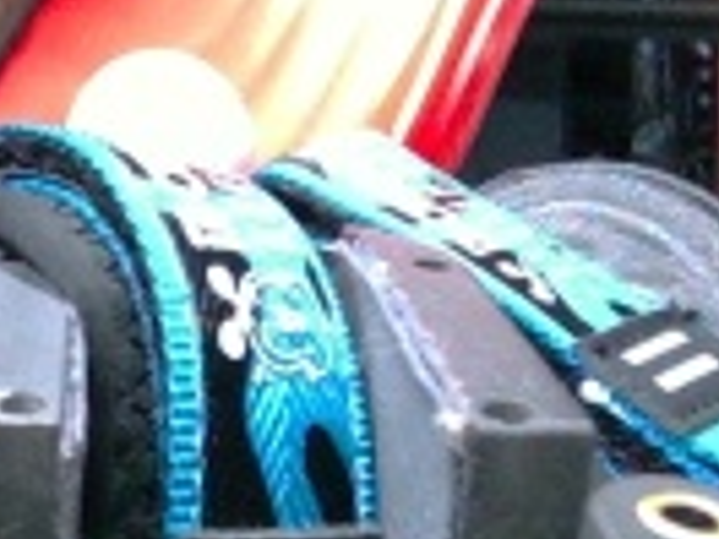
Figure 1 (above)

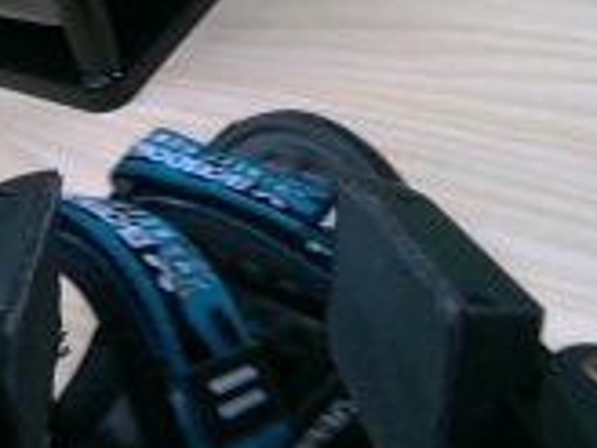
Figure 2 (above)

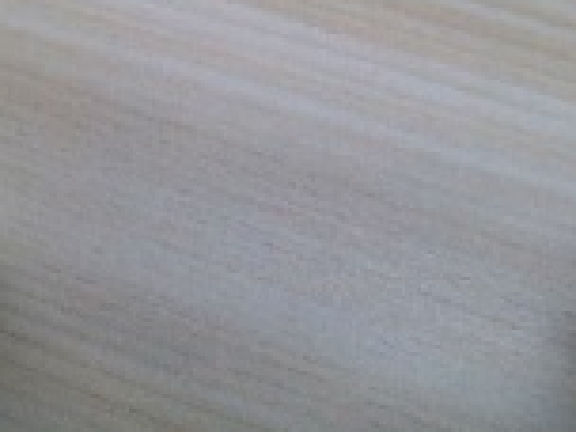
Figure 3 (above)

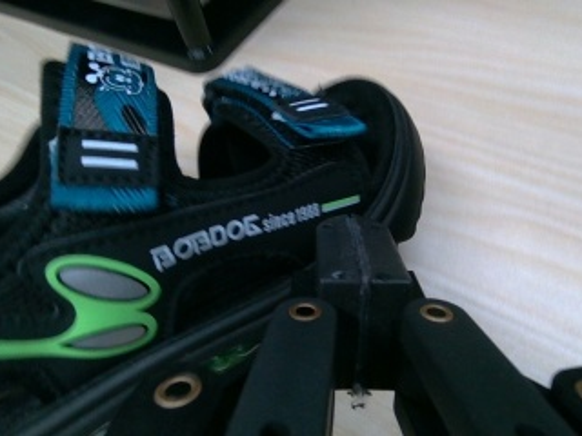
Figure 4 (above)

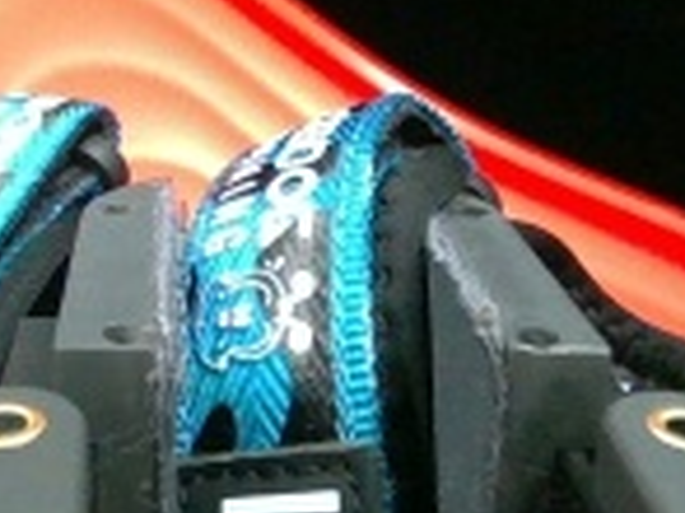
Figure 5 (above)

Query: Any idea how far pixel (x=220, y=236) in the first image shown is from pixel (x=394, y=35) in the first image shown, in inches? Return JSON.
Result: {"result_in": 5.9}
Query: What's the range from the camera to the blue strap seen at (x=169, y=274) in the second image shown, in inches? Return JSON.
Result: {"result_in": 4.7}
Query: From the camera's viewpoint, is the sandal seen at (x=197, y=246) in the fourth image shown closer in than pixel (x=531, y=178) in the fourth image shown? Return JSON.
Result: {"result": true}
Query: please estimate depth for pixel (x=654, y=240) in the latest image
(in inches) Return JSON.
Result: {"result_in": 11.3}
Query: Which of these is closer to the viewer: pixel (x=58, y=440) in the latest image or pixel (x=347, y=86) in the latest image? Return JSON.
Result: {"result": "pixel (x=58, y=440) in the latest image"}
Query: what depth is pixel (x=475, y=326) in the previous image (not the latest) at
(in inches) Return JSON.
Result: {"result_in": 2.6}
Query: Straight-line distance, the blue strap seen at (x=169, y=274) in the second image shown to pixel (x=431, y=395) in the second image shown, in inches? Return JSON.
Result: {"result_in": 2.0}
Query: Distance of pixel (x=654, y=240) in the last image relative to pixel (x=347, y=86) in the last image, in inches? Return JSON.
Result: {"result_in": 3.6}
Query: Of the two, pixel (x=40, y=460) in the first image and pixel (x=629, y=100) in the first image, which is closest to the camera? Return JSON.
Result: {"result": "pixel (x=40, y=460) in the first image"}
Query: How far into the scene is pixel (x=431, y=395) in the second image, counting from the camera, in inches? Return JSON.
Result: {"result_in": 3.1}
